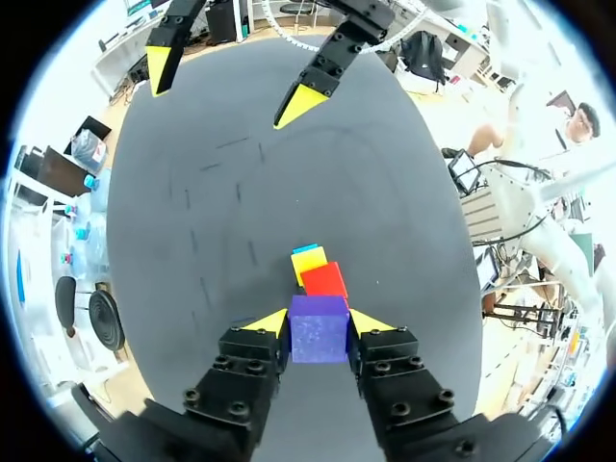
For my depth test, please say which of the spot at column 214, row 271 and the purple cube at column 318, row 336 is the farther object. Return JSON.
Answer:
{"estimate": "spot at column 214, row 271"}
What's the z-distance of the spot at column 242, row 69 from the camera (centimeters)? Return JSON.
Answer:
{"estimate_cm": 31.6}
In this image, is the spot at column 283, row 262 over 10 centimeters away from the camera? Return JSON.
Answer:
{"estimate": true}
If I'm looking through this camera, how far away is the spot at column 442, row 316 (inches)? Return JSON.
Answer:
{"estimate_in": 11.1}
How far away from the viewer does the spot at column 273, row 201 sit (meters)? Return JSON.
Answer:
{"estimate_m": 0.279}
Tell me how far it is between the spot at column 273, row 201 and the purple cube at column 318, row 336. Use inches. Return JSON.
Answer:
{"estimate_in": 8.5}
